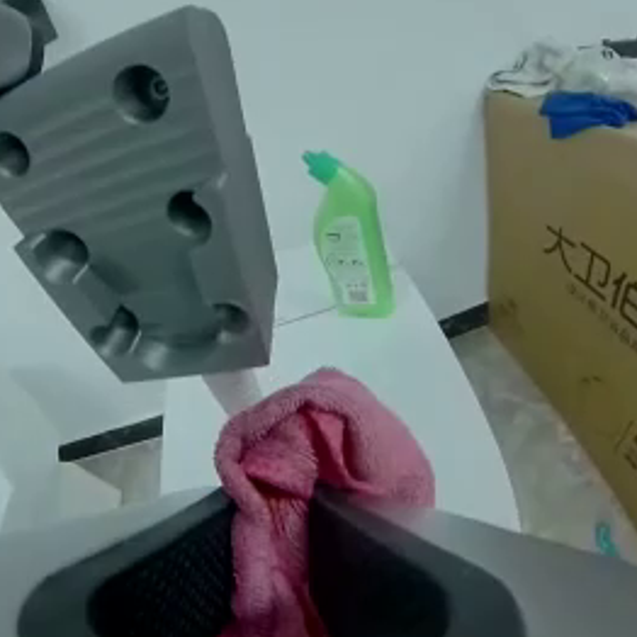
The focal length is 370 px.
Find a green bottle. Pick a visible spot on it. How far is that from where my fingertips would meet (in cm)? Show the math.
Where the fingertips would meet: at (258, 489), depth ~ 10.7 cm
Green bottle: at (346, 229), depth ~ 40.6 cm
Forward = object depth - fingertip depth = 40.6 - 10.7 = 29.9 cm
Right of the fingertips ~ 8.1 cm
Down from the fingertips ~ -15.2 cm
Distance = sqrt(forward**2 + right**2 + down**2) = sqrt(29.9**2 + 8.1**2 + (-15.2)**2) = 34.5 cm
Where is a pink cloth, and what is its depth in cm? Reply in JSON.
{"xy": [319, 429], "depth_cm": 9.9}
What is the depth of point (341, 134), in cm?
63.6
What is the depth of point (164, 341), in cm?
11.0
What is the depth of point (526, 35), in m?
0.54
